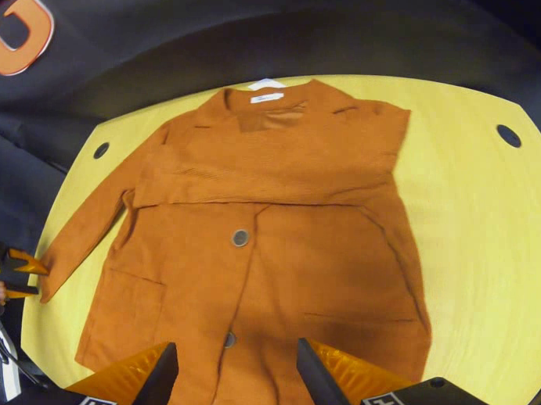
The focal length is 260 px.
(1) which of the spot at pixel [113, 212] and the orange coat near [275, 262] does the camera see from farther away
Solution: The farther one is the spot at pixel [113, 212].
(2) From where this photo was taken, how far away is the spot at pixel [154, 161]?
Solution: Roughly 0.383 metres.
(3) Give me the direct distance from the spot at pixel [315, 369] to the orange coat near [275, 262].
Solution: That's roughly 0.166 metres.
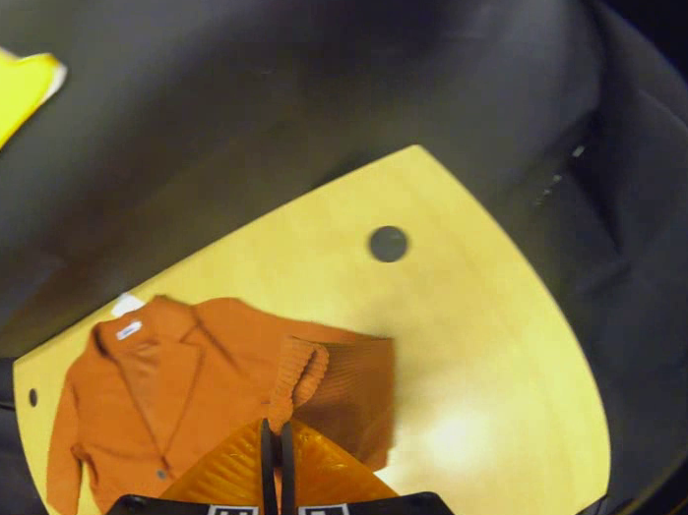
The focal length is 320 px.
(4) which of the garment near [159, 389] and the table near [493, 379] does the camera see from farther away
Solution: The farther one is the garment.
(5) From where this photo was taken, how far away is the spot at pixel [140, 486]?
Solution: Roughly 0.270 metres.
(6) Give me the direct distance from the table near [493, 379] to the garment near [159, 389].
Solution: That's roughly 0.421 metres.
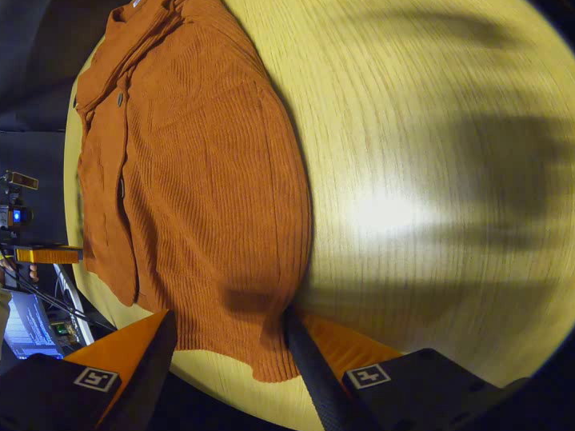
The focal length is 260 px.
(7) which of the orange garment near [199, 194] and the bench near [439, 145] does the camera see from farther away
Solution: The farther one is the orange garment.
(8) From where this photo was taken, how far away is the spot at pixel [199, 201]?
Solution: Roughly 0.172 metres.
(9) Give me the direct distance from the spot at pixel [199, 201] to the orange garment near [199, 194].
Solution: That's roughly 0.005 metres.
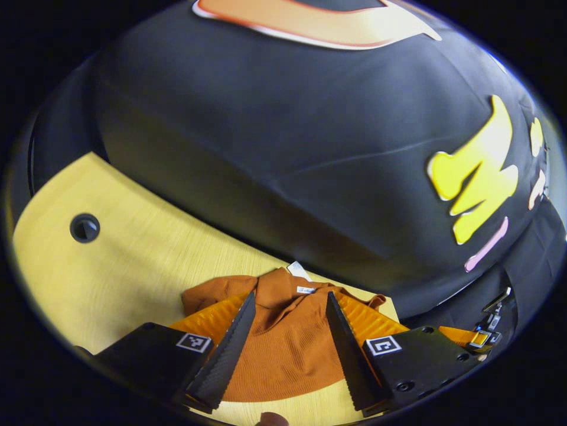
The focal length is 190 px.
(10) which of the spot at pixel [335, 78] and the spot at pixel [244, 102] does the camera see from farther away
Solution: The farther one is the spot at pixel [244, 102].
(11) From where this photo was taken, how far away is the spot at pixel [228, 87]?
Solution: Roughly 0.158 metres.
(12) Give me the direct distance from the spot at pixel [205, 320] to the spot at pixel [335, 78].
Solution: That's roughly 0.254 metres.
